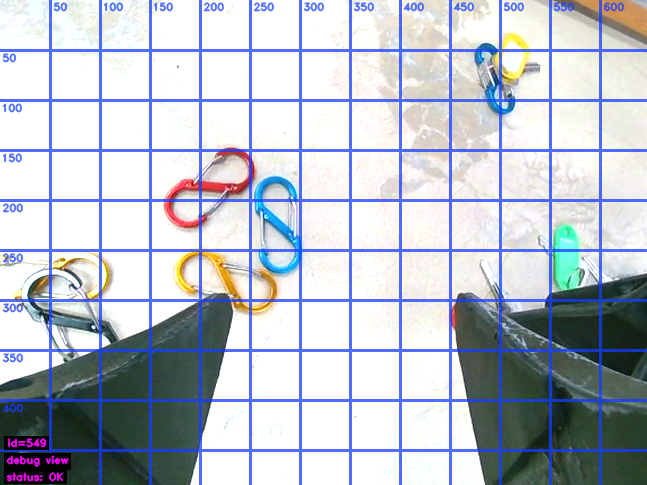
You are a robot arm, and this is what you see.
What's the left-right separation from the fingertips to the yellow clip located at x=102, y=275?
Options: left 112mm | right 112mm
left 112mm
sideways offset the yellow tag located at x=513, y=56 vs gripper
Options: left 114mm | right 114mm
right 114mm
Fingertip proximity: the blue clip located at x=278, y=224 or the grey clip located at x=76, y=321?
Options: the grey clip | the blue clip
the blue clip
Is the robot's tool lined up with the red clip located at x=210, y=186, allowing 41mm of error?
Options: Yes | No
No
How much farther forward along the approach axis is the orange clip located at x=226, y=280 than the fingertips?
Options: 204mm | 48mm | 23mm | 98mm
48mm
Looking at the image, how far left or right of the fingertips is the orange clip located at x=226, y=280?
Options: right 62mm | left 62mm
left 62mm
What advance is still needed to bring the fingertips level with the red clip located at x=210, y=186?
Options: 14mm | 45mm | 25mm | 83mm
83mm
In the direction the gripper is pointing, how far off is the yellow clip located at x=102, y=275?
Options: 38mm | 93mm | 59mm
38mm
